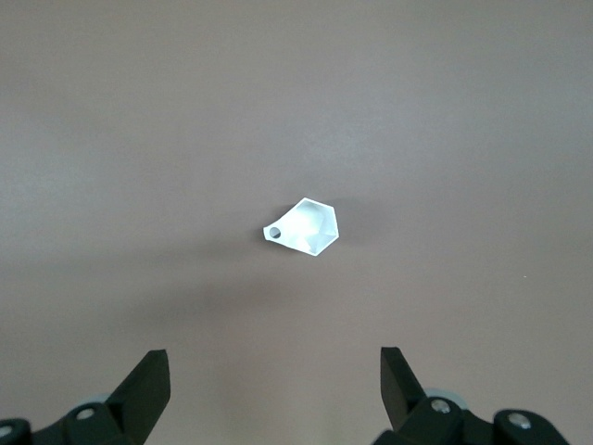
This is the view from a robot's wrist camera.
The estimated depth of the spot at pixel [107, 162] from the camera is 608 millimetres.
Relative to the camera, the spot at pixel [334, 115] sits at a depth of 600 millimetres.
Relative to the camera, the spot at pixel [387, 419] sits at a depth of 669 millimetres.
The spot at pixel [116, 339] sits 646 millimetres from the camera.
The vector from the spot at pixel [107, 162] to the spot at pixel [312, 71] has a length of 380 millimetres.
